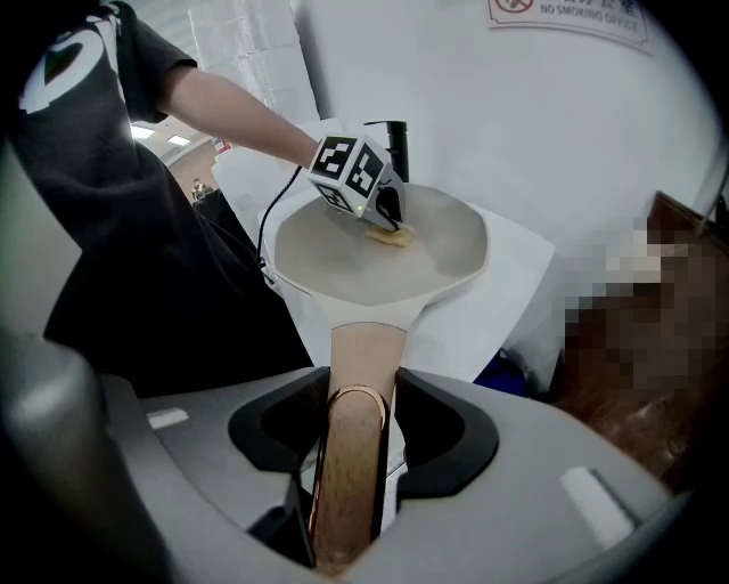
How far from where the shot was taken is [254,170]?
19.67 inches

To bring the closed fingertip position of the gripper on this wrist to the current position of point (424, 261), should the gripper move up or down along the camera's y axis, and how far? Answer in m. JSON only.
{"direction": "up", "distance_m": 0.100}

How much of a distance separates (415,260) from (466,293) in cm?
11.9

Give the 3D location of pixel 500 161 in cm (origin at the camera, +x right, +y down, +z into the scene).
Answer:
(26.1, -24.6, 23.5)

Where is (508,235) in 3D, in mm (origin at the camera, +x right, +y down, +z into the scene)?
(258, -95, 250)

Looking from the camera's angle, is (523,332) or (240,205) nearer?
(523,332)

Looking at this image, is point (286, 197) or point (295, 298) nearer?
point (295, 298)

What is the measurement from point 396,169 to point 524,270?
0.337 metres

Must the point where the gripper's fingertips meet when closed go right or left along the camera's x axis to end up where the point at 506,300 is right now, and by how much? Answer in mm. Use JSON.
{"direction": "right", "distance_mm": 180}

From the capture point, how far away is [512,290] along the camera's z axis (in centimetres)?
18.2

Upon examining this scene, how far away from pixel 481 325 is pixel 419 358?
0.079 meters

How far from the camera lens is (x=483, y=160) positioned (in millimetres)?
264

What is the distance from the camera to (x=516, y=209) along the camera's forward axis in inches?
10.26

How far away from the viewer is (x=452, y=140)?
0.949 feet

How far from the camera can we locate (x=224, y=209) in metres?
1.213

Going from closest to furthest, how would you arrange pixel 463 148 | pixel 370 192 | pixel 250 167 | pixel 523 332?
pixel 370 192 → pixel 463 148 → pixel 523 332 → pixel 250 167

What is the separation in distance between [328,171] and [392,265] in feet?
0.586

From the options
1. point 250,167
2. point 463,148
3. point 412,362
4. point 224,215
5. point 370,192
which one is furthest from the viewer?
point 224,215

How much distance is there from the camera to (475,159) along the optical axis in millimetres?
276

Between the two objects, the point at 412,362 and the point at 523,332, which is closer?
the point at 412,362

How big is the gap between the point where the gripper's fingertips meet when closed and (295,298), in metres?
0.166

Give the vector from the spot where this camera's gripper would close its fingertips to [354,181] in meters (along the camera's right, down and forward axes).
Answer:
(-0.005, -0.178, 0.076)

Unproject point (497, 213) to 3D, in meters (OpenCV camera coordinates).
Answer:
(0.285, -0.162, 0.302)

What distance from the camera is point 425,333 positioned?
17.7 cm

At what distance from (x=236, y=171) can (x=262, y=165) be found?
10.0cm

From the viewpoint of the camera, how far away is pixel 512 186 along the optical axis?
245mm

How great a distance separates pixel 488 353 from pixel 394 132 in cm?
42.3
